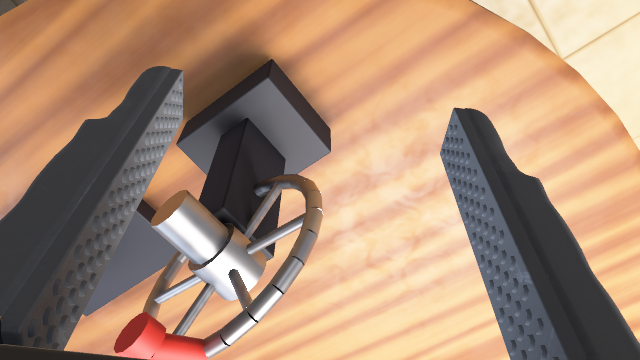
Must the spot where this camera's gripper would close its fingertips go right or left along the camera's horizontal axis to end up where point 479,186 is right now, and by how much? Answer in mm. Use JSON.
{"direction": "right", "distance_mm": 40}

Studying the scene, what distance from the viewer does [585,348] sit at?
0.087 meters

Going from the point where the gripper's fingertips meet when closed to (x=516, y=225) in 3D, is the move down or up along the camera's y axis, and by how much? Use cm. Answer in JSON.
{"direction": "down", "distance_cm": 3.0}

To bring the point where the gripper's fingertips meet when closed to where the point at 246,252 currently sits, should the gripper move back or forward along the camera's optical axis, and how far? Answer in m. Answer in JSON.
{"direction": "forward", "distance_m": 0.218}

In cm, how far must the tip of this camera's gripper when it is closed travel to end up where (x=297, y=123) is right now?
36.1

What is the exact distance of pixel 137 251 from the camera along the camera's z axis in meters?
0.646

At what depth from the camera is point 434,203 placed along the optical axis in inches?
25.27

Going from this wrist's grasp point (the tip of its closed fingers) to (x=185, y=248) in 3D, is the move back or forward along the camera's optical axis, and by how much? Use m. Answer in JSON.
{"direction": "forward", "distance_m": 0.204}

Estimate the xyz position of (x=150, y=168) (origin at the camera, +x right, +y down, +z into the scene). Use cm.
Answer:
(-4.2, -0.3, 13.3)

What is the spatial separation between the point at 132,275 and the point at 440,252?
382mm

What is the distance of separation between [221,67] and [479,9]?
26.2 cm

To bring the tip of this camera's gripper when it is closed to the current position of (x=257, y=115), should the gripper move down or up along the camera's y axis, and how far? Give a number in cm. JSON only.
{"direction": "up", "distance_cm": 4.1}

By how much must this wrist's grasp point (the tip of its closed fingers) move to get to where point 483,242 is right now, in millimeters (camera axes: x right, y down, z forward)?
(39, 35, -40)

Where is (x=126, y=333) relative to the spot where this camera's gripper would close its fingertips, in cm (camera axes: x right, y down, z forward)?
(-10.6, 10.5, 13.3)

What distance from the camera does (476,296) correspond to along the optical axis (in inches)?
28.41

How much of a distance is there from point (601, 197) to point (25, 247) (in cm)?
66.5

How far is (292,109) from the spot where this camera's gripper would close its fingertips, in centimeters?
35.5

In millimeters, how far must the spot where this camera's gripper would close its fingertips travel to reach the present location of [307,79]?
402

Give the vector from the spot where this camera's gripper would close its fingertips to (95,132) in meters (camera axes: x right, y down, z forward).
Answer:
(-0.049, 0.010, -0.045)

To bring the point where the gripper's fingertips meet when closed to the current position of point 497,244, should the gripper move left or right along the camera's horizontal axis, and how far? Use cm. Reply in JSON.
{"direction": "right", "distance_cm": 4.0}
